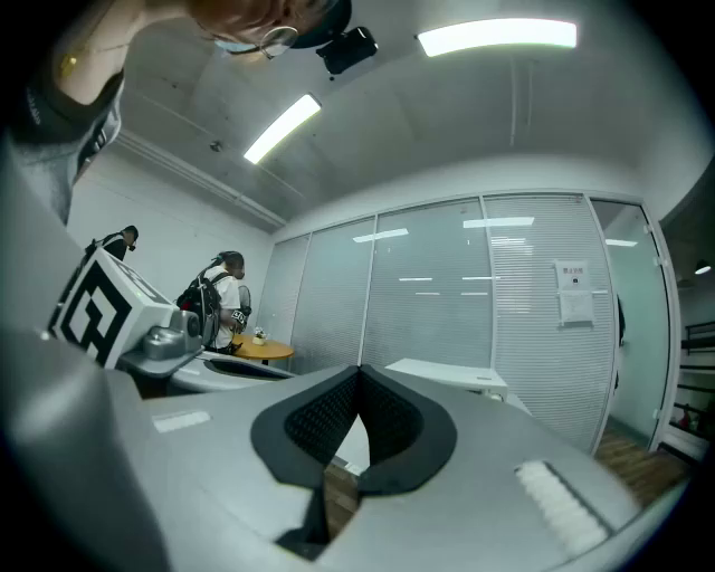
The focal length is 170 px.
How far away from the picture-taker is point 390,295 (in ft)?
4.899

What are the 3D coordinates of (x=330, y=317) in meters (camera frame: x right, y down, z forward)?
(-0.332, 0.374, 1.802)

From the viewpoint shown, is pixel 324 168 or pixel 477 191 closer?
pixel 477 191

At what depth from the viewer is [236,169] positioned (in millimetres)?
2150

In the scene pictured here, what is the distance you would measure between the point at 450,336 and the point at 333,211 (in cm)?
208.1

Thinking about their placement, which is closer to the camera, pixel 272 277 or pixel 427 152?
pixel 427 152

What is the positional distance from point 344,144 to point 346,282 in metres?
2.009

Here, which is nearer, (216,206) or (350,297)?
(350,297)

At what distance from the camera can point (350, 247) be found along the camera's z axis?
75.26 inches

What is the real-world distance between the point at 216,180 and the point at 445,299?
10.887 feet

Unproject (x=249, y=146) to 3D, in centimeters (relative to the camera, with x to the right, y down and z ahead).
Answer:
(-127.1, -156.7, 140.7)

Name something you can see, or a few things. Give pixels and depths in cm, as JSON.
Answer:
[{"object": "oven", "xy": [447, 375], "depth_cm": 48.9}]

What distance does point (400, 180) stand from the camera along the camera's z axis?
70.00 inches

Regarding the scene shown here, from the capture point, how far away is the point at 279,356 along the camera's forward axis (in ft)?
4.635

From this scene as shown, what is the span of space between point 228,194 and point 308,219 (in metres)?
1.376

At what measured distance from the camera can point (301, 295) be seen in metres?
2.160

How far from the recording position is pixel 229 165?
2040 mm

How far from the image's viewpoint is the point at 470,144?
1.373 m
